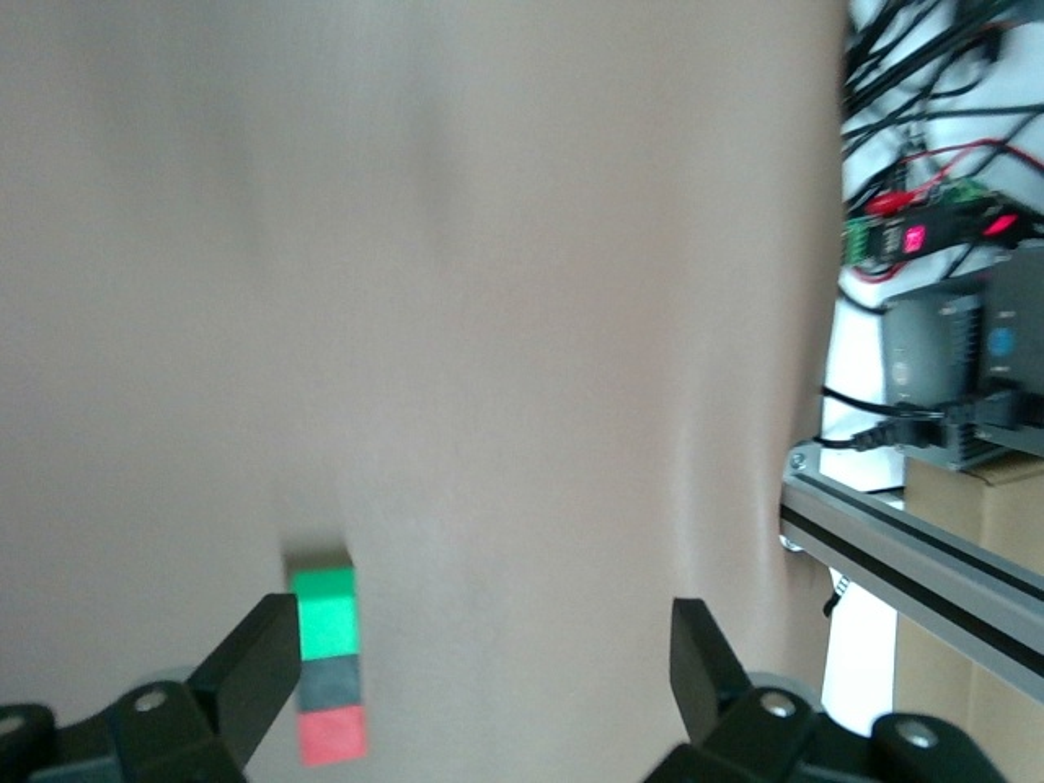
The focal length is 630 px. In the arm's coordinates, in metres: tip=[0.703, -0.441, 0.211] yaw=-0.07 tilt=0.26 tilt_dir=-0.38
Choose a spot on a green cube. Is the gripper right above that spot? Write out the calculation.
Green cube: at (323, 606)
Spot straight below the gripper: (417, 440)
Offset right in the image ≈ -0.061 m
Offset up in the image ≈ -0.094 m
Image right, in the arm's axes = (cos(yaw), sin(yaw)) = (cos(-0.07), sin(-0.07)) = (0.998, -0.070)
Image up, in the arm's axes = (-sin(yaw), cos(yaw)) = (0.070, 0.998)
Move = offset right * image right + offset up * image up = -0.061 * (0.998, -0.070) + (-0.094) * (0.070, 0.998) = (-0.067, -0.090) m
New position = tip + move = (0.703, -0.441) + (-0.067, -0.090) = (0.636, -0.531) m
Distance to move = sqrt((-0.067)^2 + (-0.090)^2) = 0.112 m
Lined up (within 0.02 m)? 0.112 >= 0.02, so no
